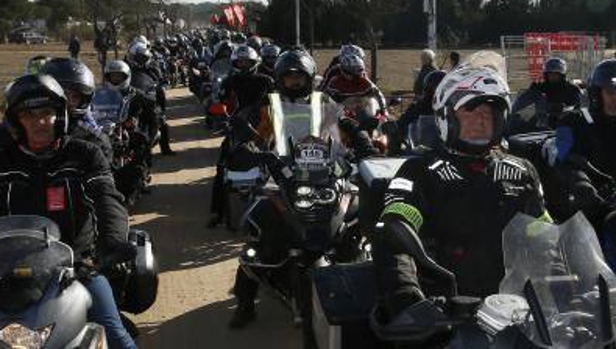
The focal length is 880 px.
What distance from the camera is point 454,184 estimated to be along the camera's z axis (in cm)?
397

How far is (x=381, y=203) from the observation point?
4.74 meters

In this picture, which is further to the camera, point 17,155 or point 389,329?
point 17,155

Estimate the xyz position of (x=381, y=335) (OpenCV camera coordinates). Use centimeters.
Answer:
(26, 58, 313)

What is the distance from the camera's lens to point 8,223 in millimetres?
4377

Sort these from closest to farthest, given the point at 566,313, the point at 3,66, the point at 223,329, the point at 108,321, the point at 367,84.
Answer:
the point at 566,313 < the point at 108,321 < the point at 223,329 < the point at 367,84 < the point at 3,66

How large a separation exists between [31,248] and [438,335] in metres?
2.03

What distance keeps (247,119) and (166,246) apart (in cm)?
216

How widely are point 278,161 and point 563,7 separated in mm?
56875

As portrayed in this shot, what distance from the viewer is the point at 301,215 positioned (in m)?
6.55

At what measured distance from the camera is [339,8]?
51687 mm

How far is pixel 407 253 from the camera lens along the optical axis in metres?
3.62

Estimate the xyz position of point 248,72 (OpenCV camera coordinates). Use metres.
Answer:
(-0.84, -1.48, 12.99)

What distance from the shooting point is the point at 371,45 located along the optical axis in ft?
79.8

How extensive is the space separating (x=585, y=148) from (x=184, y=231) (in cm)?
578

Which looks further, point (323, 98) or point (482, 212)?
point (323, 98)

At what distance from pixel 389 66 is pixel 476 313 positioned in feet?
120

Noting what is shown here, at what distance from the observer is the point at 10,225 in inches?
172

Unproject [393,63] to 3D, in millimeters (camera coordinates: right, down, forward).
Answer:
(4036, -5220, 41046)

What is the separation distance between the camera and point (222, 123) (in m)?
9.17

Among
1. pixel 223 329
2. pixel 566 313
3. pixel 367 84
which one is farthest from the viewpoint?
pixel 367 84

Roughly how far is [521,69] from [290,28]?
3569cm

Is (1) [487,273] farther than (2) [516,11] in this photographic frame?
No
